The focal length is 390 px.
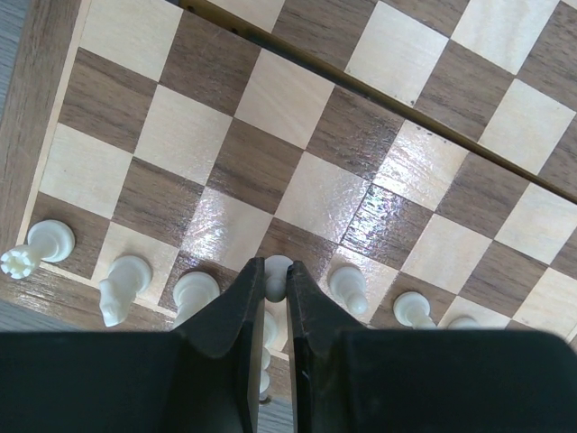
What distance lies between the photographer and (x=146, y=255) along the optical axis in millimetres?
166

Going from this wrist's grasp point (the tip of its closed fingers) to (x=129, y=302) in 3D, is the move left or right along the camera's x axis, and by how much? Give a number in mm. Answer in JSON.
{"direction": "left", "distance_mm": 57}

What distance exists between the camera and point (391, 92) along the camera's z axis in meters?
0.15

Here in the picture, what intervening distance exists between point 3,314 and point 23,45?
0.452 feet

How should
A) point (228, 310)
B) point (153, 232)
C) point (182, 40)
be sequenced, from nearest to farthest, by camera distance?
point (228, 310) → point (182, 40) → point (153, 232)

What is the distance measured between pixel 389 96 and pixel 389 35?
0.02 m

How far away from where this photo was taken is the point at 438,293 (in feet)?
0.58

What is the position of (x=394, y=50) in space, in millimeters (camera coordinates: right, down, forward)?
(40, -62, 147)

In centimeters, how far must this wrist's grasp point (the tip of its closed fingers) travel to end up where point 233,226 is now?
2.8

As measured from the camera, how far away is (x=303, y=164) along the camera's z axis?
157 mm

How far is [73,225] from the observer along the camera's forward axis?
160 millimetres

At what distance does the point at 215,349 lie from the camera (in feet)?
0.22

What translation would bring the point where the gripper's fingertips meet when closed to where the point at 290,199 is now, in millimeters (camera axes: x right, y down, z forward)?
(6, -27, 12)

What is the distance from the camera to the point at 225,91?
0.15 m

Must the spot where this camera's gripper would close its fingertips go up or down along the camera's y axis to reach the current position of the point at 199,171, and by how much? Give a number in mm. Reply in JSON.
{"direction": "up", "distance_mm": 38}

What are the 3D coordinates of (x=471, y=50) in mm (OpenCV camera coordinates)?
(69, -63, 148)

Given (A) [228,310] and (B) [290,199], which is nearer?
(A) [228,310]

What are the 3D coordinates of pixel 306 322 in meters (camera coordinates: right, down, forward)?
(0.004, 0.023, 0.085)

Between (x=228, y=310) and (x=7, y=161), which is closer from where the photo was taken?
(x=228, y=310)

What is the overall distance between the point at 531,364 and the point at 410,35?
0.14 metres

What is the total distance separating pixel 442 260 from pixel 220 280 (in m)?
0.10

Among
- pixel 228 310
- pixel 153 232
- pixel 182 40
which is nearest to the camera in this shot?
pixel 228 310

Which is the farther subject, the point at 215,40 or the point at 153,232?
the point at 153,232

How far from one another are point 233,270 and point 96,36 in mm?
104

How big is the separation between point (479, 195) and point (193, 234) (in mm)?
121

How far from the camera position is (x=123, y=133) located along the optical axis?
15.0cm

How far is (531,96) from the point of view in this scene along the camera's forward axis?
0.15m
